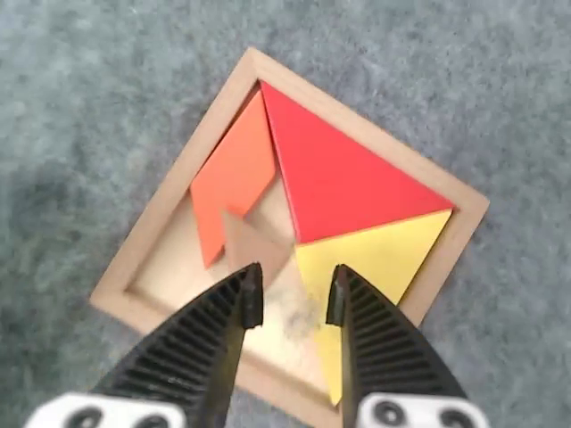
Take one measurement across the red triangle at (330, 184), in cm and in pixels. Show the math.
Physical size ≈ 4.7 cm
Edges: (297, 237), (357, 144)
Size in pixels = √((357 - 297)² + (237 - 144)²) = 111 px
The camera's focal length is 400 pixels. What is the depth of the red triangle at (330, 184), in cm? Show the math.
Depth = focal length · physical size / size in pixels = 400 · 4.7 / 111 = 16.9 cm
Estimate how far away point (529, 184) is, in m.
0.184
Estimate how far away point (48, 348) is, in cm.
17.0
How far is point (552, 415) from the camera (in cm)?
18.5
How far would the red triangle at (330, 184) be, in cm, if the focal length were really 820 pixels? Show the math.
Depth = focal length · physical size / size in pixels = 820 · 4.7 / 111 = 34.7 cm
